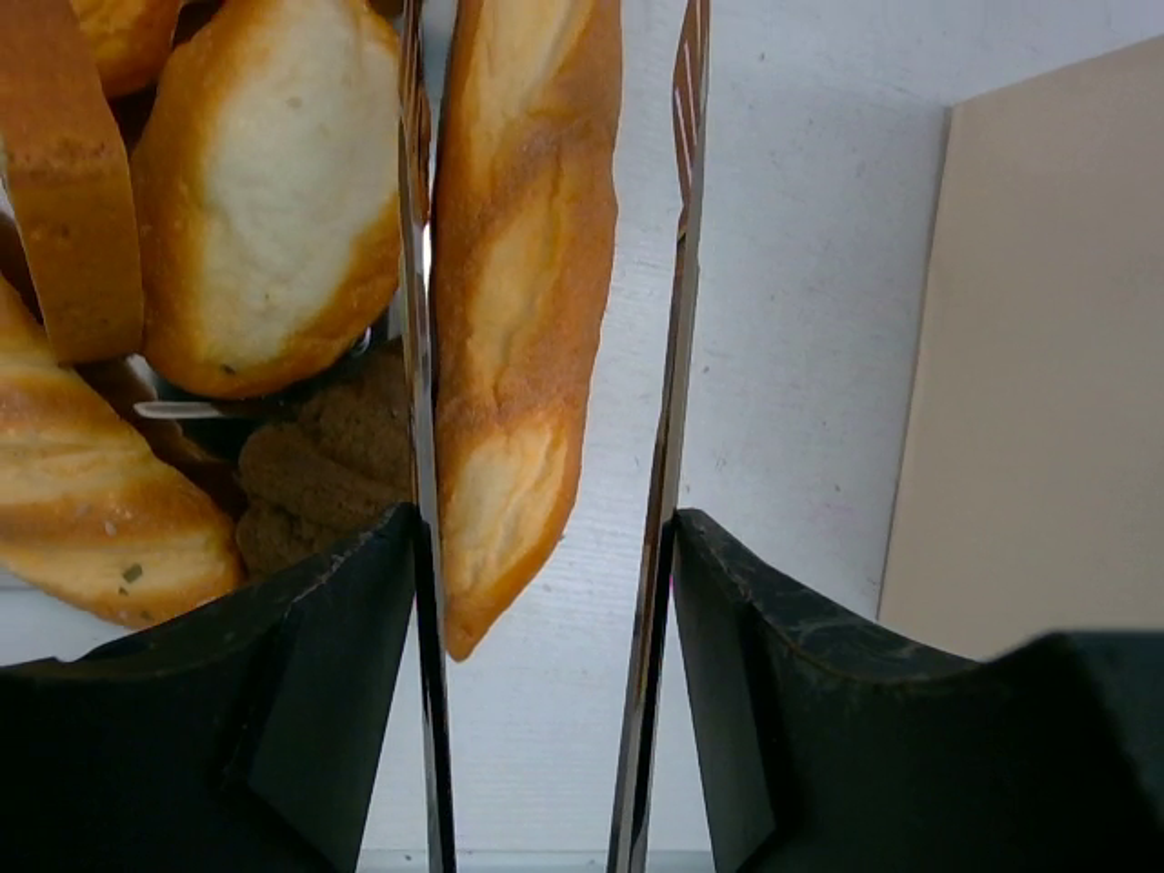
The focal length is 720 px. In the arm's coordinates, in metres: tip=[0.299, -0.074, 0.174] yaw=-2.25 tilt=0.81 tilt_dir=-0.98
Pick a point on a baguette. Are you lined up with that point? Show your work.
Baguette: at (522, 208)
Going straight down, the gripper lands at: (465, 452)
Offset right in the picture ≈ 0.019 m
Offset up in the picture ≈ 0.085 m
Picture right, in the arm's axes = (cos(yaw), sin(yaw)) = (cos(-2.25), sin(-2.25)) = (-0.628, -0.778)
Picture up, in the arm's axes = (-sin(yaw), cos(yaw)) = (0.778, -0.628)
Move = offset right × picture right + offset up × picture up = 0.019 × (-0.628, -0.778) + 0.085 × (0.778, -0.628) = (0.054, -0.068) m
Target = tip + move = (0.299, -0.074) + (0.054, -0.068) = (0.353, -0.142) m
Length of the move = √(0.054² + (-0.068)²) = 0.087 m
Lined up (within 0.02 m)? 0.087 ≥ 0.02, so no
